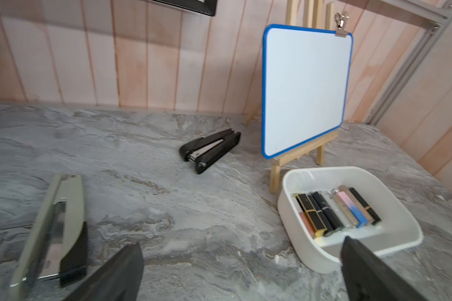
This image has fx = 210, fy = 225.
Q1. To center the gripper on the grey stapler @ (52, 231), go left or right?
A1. left

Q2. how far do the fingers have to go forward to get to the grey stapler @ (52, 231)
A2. approx. 11.9cm

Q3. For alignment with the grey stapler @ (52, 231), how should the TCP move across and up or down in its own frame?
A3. left: 23.4cm, then down: 13.6cm

